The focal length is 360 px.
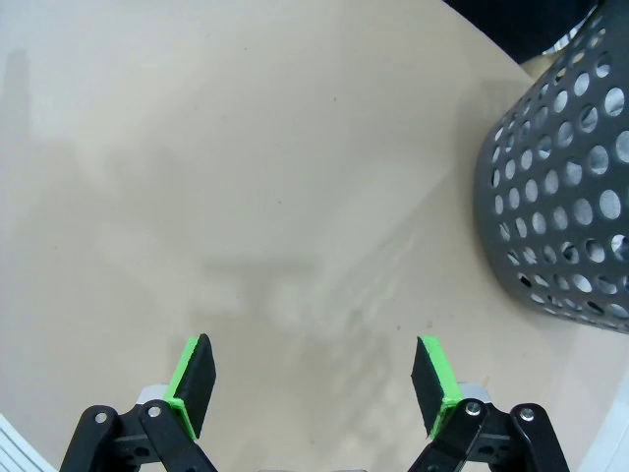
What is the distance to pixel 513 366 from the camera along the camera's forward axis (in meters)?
0.272

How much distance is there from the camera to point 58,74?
231 mm

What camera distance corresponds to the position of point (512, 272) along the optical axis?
246mm

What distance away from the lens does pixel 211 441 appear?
22.4cm

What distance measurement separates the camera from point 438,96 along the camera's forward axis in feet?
0.945

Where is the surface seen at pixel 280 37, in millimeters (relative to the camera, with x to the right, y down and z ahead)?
(-29, -178, 269)

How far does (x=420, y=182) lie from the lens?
27.4cm

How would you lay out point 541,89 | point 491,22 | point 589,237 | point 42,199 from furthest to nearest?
point 491,22, point 42,199, point 541,89, point 589,237

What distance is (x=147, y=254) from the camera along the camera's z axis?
0.232 meters

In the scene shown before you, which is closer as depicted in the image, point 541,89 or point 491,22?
point 541,89

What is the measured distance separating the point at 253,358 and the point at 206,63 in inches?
9.11

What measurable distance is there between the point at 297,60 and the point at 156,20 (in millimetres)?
137

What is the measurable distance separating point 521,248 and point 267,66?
239mm

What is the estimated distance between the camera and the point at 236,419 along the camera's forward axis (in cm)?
22.9

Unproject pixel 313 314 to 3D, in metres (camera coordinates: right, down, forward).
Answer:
(-0.001, 0.048, 0.247)

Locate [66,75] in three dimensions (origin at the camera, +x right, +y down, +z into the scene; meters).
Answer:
(-0.218, -0.149, 0.232)

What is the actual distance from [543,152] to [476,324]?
15.1cm

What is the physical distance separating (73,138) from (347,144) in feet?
0.724

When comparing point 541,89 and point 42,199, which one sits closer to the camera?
point 541,89

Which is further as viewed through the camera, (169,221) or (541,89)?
(169,221)

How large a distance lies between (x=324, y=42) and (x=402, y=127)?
0.101 m

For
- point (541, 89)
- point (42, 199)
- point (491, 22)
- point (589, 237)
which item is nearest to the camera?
point (589, 237)

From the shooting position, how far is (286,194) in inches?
9.99
